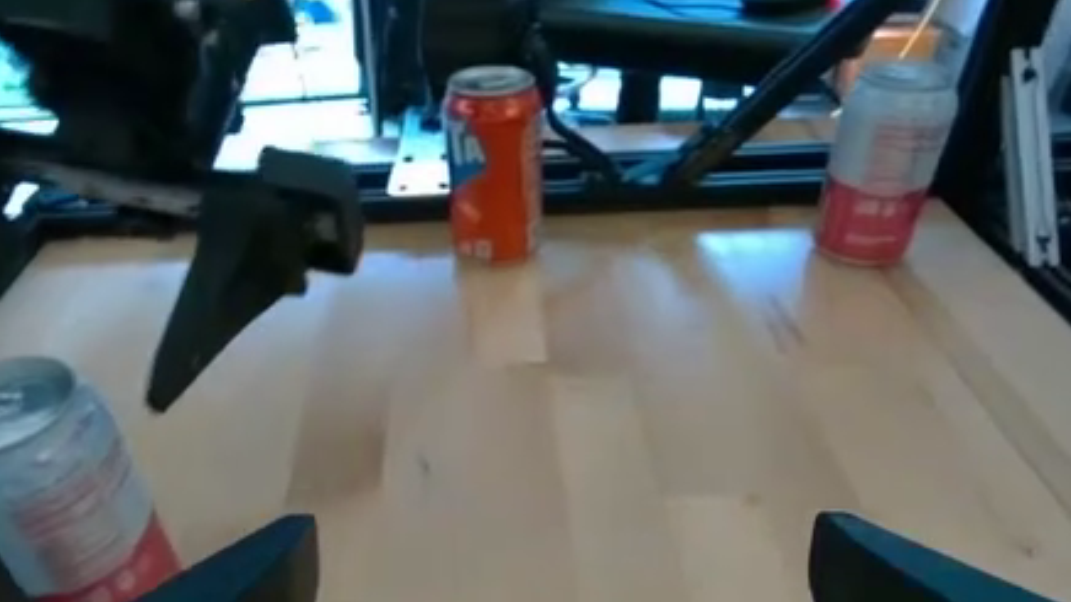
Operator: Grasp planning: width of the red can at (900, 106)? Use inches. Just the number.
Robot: 2.5
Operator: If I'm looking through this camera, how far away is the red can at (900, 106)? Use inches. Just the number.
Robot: 18.8
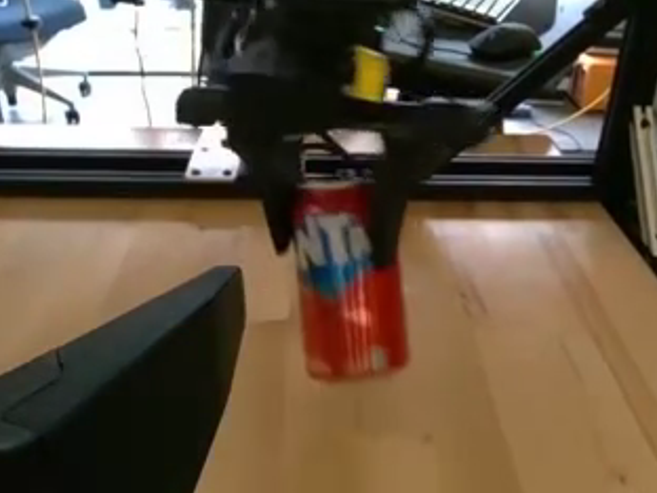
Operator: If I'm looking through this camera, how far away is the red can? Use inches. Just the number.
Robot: 15.4
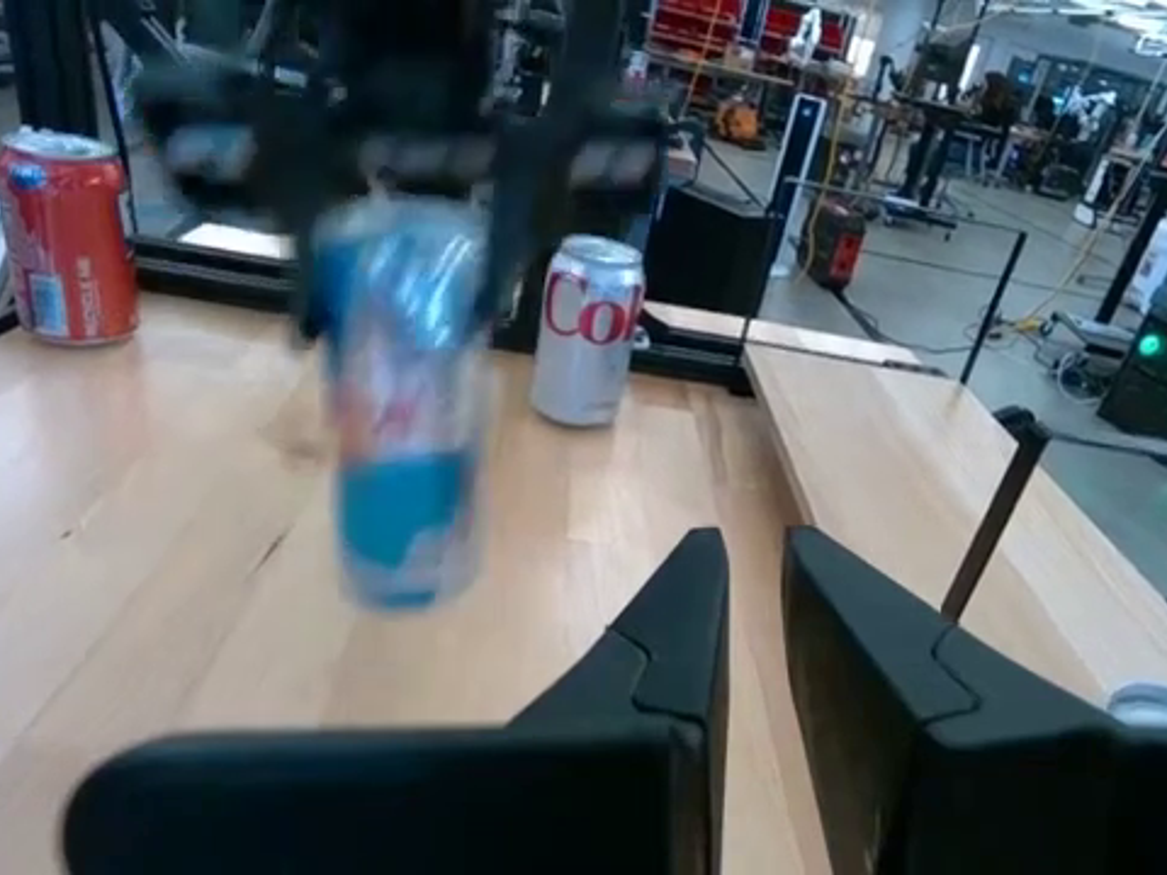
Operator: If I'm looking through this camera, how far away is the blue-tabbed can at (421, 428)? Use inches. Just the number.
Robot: 9.7
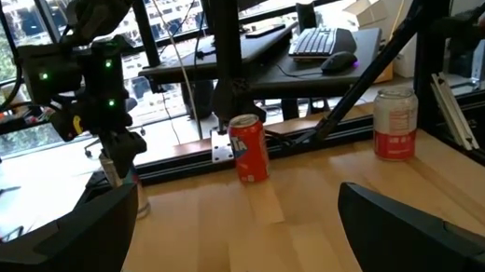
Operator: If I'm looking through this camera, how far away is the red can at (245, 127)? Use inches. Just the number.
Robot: 20.6
